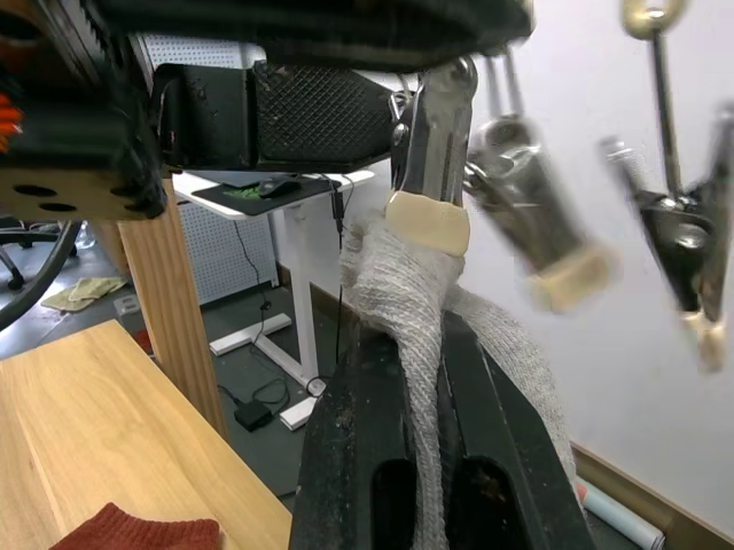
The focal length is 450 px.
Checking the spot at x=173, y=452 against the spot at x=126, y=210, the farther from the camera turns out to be the spot at x=173, y=452.
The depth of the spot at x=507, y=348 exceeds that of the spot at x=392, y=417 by 3.5 centimetres.
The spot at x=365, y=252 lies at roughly 8.7 centimetres from the camera.
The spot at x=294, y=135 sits 11.2 centimetres from the camera.
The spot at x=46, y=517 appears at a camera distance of 25.8 centimetres.
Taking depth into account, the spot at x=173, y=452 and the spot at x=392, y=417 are 29.2 centimetres apart.
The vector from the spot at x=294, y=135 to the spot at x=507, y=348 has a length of 7.2 centimetres.
